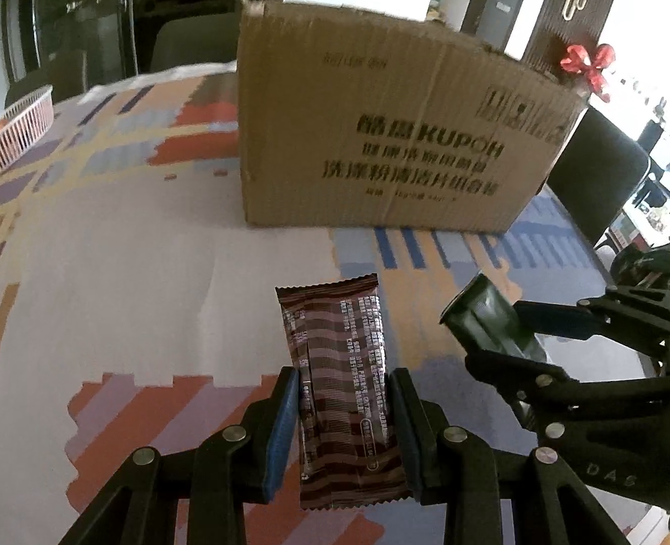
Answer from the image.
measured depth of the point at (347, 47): 12.5cm
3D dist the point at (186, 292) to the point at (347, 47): 17.2cm
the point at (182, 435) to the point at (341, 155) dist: 18.4cm
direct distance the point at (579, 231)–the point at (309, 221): 33.9cm
